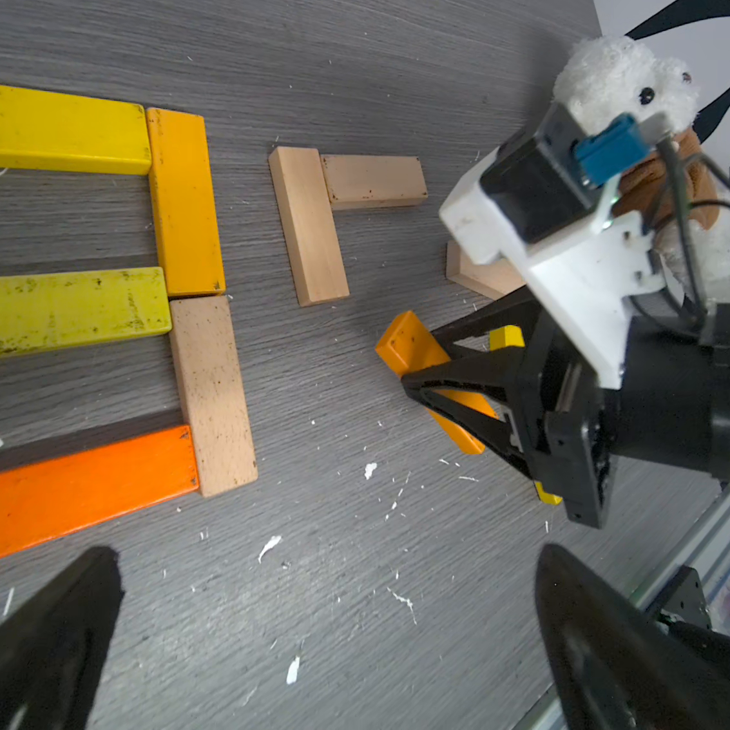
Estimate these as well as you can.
the long tan block at pixel (315,258) long side (centimeters)	9.0
the long tan block at pixel (315,258) physical width (centimeters)	3.2
nearer the camera, the long tan block at pixel (315,258) or the orange plank at pixel (28,506)	orange plank
